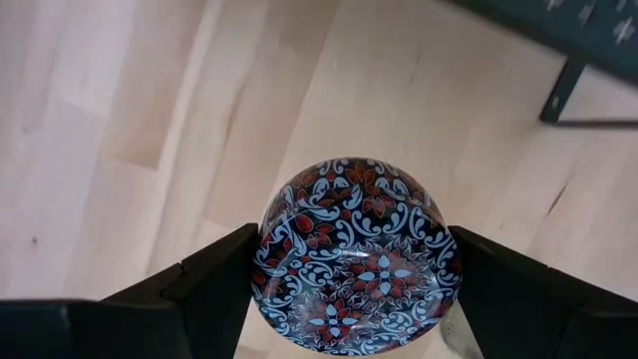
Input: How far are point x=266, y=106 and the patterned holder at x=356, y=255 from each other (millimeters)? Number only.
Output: 198
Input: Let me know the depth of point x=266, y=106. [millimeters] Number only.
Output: 260
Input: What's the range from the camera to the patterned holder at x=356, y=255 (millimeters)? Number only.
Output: 88
